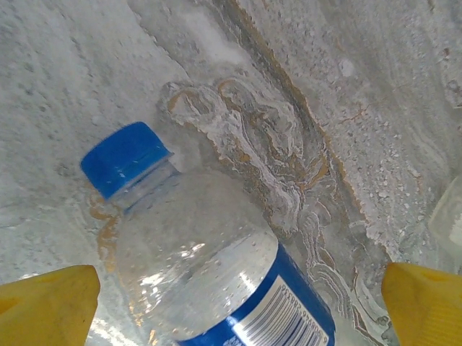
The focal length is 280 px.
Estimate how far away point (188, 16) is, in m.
0.138
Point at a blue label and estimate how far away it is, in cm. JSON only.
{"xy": [304, 324], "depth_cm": 10.5}
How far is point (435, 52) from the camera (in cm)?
18.9
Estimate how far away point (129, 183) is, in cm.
10.2
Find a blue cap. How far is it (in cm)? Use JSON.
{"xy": [133, 148], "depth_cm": 10.2}
